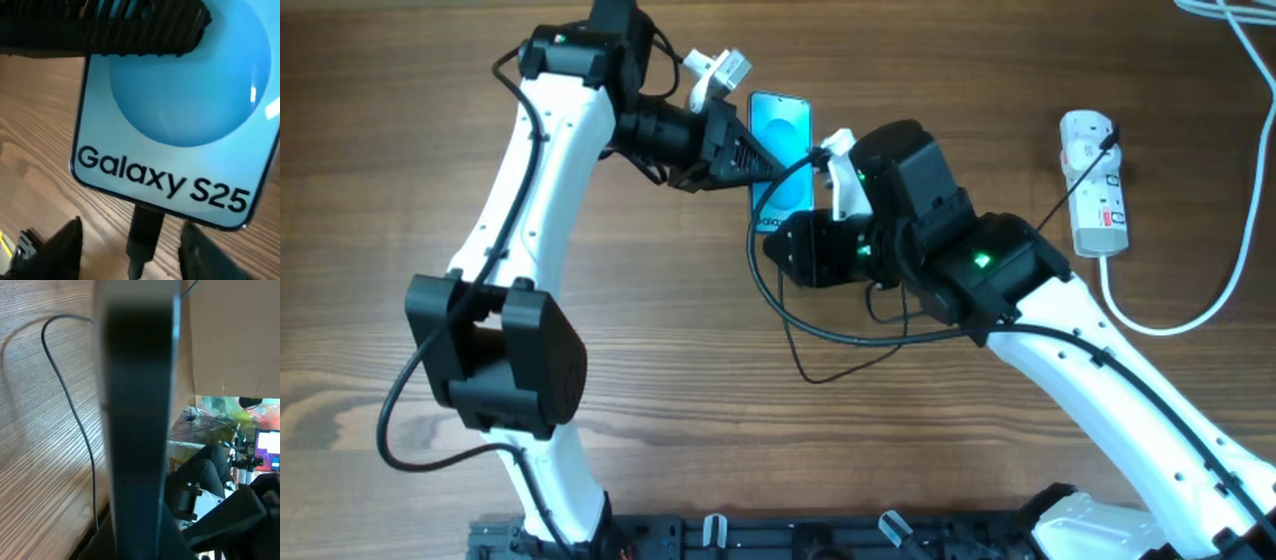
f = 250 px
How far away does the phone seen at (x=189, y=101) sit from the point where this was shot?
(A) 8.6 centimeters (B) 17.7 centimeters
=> A
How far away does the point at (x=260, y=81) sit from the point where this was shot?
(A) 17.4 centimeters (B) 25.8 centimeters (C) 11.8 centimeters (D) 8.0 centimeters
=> D
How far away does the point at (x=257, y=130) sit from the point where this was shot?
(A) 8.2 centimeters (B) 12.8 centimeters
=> A
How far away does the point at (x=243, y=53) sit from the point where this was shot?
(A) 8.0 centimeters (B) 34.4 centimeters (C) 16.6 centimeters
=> A
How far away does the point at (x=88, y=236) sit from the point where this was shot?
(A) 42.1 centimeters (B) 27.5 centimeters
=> A
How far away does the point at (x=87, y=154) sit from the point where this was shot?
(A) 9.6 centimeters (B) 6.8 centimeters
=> A
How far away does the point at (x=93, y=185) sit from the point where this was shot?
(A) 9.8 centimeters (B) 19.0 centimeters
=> A
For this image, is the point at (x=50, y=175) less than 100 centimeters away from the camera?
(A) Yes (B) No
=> A
